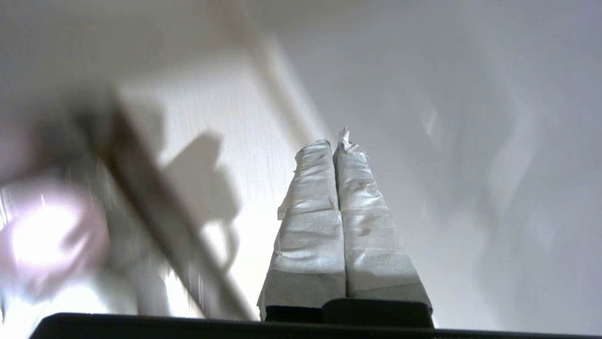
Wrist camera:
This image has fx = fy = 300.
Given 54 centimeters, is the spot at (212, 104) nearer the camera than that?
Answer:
yes
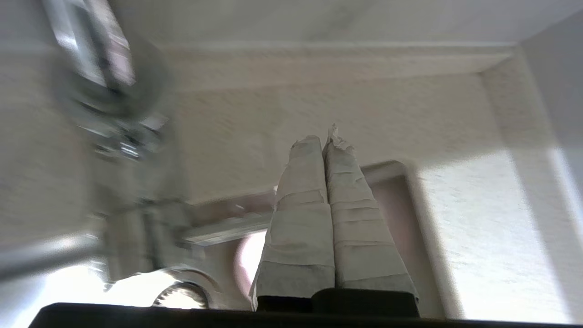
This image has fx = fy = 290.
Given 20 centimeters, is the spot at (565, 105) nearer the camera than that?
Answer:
no
